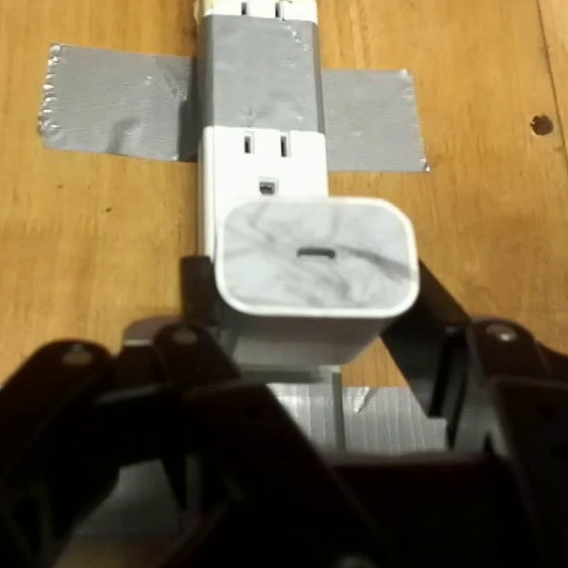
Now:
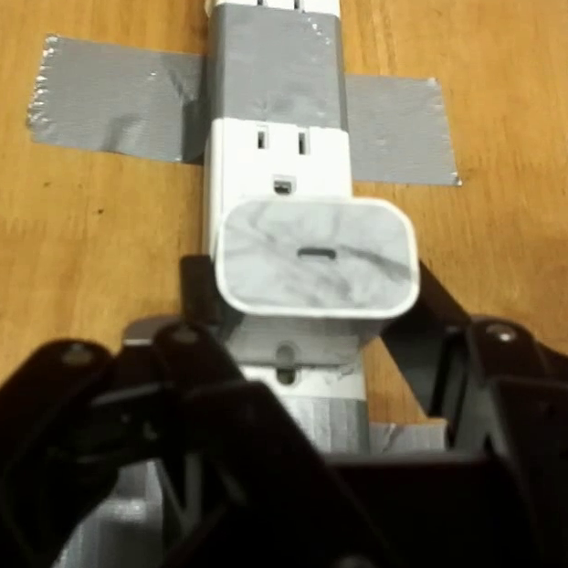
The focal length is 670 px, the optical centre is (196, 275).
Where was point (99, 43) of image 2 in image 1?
[98, 49]
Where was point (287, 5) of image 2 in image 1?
[268, 14]
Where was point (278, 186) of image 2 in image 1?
[263, 187]
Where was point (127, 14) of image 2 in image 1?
[122, 19]
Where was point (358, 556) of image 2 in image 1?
on the gripper
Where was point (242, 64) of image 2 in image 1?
[229, 74]
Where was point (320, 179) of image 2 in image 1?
[300, 179]
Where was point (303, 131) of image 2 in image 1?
[284, 135]
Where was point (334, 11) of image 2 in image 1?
[312, 17]
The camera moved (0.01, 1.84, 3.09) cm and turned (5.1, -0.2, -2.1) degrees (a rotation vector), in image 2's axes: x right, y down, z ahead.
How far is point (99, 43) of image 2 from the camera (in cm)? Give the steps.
In image 1: (98, 49)
Lens distortion: small
Without the rotation = (98, 49) rotated by (-5.1, 0.2, 2.1) degrees = (110, 110)
Parallax in y = 110 − 43 = 67 px
Pixels from centre = 110 − 275 = -165 px
Depth = (focal length × move down − pixels from centre × move ahead) / parallax = (670 × 1.84 − (-165) × 3.09) / 67 = (1232.8 − (-509.85)) / 67 = 1742.65 / 67 = 26.0 cm
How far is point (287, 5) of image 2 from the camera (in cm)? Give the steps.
In image 1: (268, 14)
Lens distortion: small
Without the rotation = (268, 14) rotated by (-5.1, 0.2, 2.1) degrees = (276, 83)
Parallax in y = 83 − 5 = 78 px
Pixels from centre = 83 − 275 = -192 px
Depth = (focal length × move down − pixels from centre × move ahead) / parallax = (670 × 1.84 − (-192) × 3.09) / 78 = (1232.8 − (-593.28)) / 78 = 1826.08 / 78 = 23.4 cm
